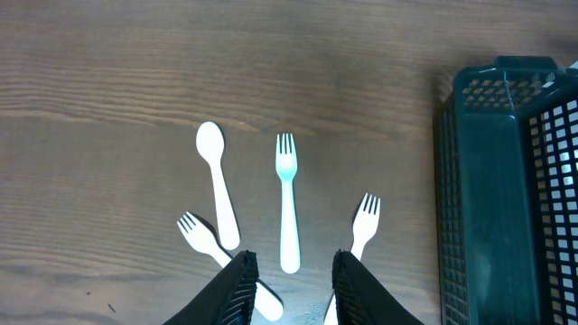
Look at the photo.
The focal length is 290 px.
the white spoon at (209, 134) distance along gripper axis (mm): 275
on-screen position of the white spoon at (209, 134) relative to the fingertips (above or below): above
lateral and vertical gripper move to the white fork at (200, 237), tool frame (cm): left 11 / down 15
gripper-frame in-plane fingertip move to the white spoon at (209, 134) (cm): left 10 / down 6
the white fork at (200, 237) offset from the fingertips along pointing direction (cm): 19
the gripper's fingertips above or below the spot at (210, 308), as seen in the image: above
